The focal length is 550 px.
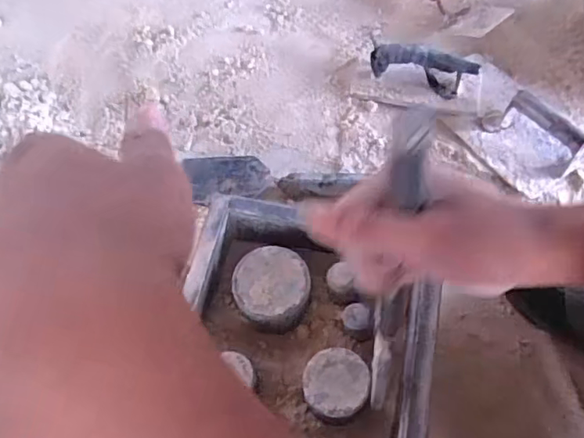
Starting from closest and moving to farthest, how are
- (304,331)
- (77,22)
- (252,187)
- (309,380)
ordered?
(309,380)
(304,331)
(252,187)
(77,22)

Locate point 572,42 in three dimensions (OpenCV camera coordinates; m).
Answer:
(0.426, -0.268, 0.839)

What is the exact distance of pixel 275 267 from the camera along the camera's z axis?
53.2 centimetres

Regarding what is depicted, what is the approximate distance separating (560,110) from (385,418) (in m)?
0.53

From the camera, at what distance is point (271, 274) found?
530 millimetres

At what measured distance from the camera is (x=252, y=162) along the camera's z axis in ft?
2.31

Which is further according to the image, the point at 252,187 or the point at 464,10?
the point at 464,10

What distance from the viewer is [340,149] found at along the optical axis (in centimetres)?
74.8

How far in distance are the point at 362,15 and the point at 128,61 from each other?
1.207ft

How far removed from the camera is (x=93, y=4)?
0.85 m

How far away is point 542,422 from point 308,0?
27.39 inches

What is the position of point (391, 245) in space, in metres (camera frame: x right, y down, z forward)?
(0.050, 0.014, 0.276)

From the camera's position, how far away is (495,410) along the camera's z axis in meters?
0.59

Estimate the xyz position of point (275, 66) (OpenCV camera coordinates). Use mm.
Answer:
(-25, -227, 819)

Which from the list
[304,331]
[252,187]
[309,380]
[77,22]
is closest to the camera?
[309,380]

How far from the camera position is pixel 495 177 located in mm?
725

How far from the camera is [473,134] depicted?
0.75 metres

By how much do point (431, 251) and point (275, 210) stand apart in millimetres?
299

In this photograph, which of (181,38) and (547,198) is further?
(181,38)

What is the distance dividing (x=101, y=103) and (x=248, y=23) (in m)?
0.26

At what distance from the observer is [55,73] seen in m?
0.79

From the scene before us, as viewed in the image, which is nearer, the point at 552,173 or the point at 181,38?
the point at 552,173

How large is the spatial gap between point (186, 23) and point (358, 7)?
0.27 m
